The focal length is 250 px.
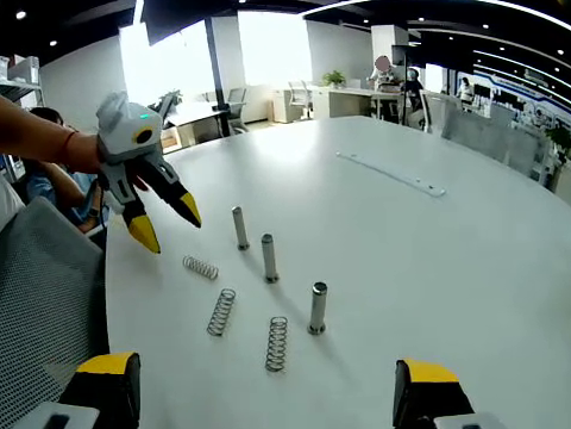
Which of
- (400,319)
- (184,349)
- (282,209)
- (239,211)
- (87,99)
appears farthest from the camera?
(87,99)

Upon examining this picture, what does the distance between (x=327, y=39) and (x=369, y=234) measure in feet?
19.316

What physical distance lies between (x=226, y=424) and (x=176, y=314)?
0.132 metres

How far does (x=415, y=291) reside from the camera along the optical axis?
0.250 m

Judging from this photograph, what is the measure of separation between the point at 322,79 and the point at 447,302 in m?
4.854

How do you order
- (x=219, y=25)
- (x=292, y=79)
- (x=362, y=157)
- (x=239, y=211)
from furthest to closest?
(x=292, y=79) > (x=219, y=25) > (x=362, y=157) > (x=239, y=211)

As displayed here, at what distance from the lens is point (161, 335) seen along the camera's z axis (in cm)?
20.9

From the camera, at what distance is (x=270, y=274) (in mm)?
269

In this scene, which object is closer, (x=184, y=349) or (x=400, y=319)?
(x=184, y=349)

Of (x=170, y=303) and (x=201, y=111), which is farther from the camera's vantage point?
(x=201, y=111)

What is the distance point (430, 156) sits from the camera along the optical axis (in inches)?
26.39

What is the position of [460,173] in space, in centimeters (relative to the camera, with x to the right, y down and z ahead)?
(48.1, -12.4, 56.6)

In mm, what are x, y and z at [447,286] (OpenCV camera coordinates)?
(198, 79, 250)

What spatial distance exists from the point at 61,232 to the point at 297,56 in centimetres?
543.8

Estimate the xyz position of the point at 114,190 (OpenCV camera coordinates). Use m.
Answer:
(-0.195, -0.033, 0.243)

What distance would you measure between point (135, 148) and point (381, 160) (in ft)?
1.837

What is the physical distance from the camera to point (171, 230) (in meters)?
0.376

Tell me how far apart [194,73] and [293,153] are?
4083 millimetres

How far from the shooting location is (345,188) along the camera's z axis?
47.4 centimetres

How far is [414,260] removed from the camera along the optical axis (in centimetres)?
29.4

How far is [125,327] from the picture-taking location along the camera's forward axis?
0.214 m

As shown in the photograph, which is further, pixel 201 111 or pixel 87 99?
pixel 87 99

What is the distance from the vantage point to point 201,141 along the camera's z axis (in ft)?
8.461
